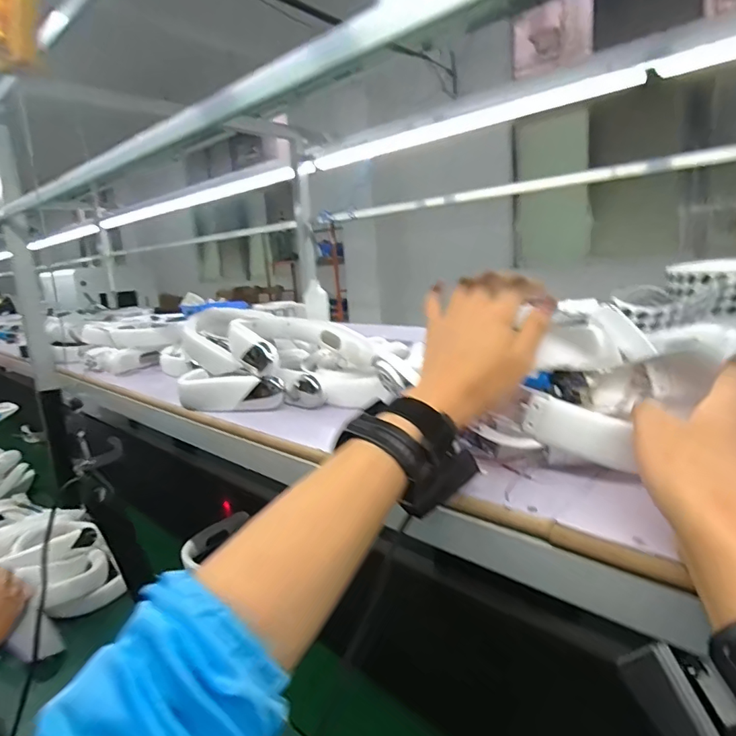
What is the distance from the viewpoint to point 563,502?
1.334 feet

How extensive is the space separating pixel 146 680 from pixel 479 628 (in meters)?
0.85

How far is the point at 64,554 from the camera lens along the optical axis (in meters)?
1.02

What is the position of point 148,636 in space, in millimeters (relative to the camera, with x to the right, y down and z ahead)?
(-113, 138, 254)

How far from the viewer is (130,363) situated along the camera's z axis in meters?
1.10

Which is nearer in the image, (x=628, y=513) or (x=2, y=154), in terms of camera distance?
(x=628, y=513)

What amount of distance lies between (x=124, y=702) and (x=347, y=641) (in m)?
0.84

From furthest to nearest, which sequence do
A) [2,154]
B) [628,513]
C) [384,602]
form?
1. [2,154]
2. [384,602]
3. [628,513]

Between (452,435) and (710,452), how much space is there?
0.17m

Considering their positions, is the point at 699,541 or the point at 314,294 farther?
the point at 314,294

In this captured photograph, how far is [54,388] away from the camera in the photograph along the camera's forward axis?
1271 mm

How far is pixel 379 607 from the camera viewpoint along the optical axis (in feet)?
3.29

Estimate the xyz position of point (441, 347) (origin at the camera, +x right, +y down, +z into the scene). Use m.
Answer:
(0.065, -0.018, 0.432)

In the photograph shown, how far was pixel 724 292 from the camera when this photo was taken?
78.4 centimetres

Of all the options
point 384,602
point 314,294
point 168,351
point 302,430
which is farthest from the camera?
point 314,294

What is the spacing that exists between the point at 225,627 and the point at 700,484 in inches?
11.13

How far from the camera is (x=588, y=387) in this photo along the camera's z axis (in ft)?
1.48

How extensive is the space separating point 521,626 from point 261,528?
0.78m

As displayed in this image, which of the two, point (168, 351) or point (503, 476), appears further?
point (168, 351)

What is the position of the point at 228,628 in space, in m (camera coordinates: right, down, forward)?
(-0.076, 0.142, 0.270)

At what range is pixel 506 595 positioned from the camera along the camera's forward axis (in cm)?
93.0

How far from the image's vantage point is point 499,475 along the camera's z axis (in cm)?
45.4

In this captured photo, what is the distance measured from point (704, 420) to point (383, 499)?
22.6 cm
